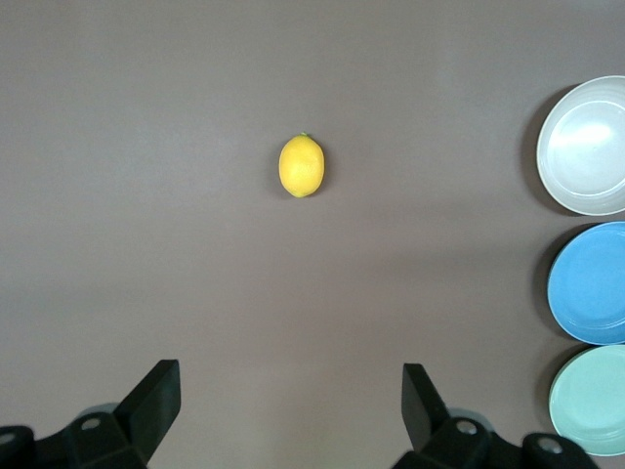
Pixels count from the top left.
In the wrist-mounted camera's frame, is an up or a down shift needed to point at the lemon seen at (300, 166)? Up
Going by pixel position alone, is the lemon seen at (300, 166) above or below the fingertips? Above
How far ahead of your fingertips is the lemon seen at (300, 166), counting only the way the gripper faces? 37 cm
